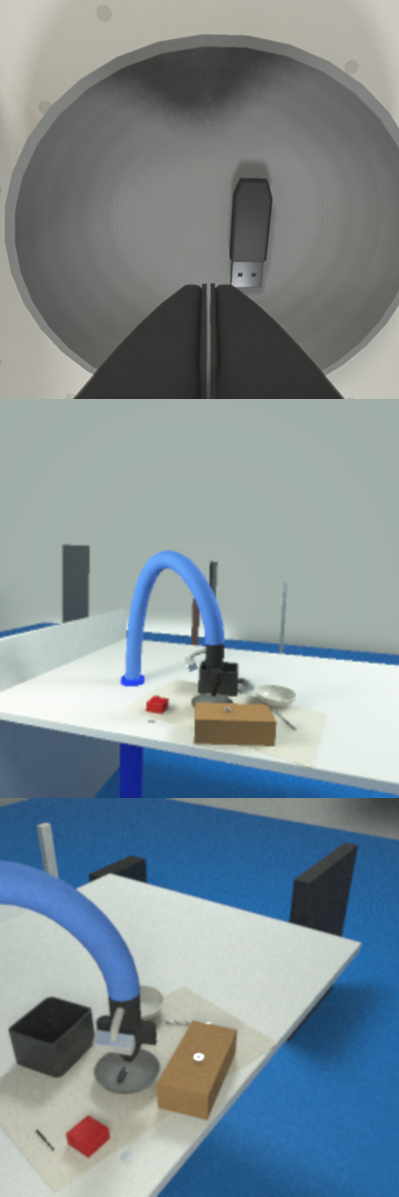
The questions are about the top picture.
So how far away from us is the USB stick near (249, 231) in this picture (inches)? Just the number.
5.8

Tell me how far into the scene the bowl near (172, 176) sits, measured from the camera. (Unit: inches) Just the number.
5.8

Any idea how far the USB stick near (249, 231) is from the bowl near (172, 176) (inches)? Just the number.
1.4

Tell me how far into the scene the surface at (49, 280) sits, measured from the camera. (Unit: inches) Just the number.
5.6

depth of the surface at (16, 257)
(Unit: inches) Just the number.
5.1

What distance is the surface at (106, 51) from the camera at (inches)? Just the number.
5.3

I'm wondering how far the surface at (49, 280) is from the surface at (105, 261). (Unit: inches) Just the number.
0.8

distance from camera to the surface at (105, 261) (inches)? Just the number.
6.1

